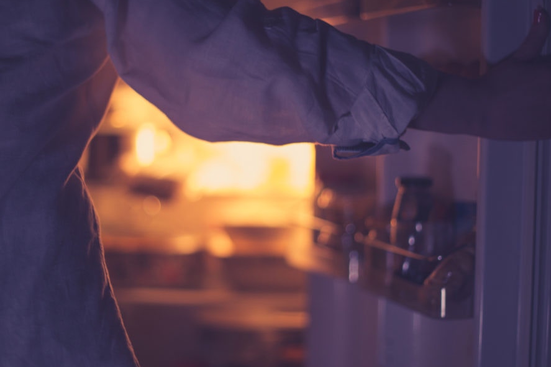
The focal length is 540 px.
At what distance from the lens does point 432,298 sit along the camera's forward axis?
0.74 m

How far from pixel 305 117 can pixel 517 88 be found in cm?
23

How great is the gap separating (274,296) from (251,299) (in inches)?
4.1

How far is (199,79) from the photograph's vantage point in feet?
1.79

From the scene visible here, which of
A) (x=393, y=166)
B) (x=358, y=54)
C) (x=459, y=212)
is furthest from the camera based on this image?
(x=393, y=166)

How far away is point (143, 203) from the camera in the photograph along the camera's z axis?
2723mm

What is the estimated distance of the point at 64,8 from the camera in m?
0.54

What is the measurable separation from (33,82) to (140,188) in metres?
2.01

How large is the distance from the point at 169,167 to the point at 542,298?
2241 mm

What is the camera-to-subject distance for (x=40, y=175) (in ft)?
1.77

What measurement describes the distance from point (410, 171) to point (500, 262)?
394 mm

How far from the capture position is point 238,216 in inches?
103

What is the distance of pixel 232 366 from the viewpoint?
2.43 meters

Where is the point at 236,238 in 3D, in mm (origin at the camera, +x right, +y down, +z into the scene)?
(-170, 240, 2361)

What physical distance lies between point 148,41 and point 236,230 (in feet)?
6.04

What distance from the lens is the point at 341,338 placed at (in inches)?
54.5

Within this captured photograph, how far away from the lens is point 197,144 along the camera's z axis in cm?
270

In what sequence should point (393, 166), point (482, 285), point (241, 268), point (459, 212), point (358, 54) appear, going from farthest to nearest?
point (241, 268) → point (393, 166) → point (459, 212) → point (482, 285) → point (358, 54)

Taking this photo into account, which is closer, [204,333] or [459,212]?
[459,212]

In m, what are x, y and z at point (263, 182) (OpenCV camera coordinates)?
(-0.06, 0.00, 2.69)

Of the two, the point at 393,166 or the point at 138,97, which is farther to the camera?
the point at 138,97

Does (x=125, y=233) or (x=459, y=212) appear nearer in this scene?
(x=459, y=212)

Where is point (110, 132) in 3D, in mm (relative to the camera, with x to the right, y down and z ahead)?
(-834, -257, 2703)
